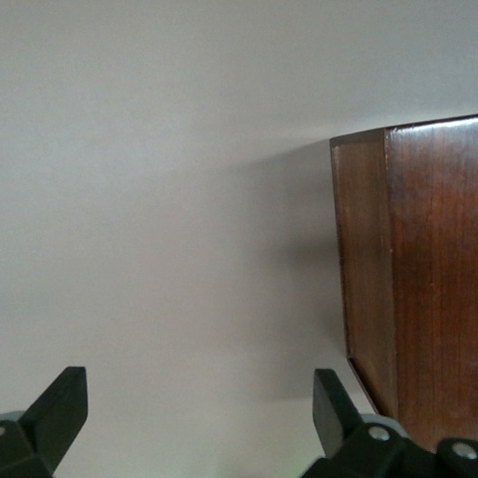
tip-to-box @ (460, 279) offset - 23.5 centimetres to the right, then 1.0 centimetres up, then 20.3 centimetres forward
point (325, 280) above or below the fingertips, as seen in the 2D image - above
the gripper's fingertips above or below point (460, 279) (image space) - below
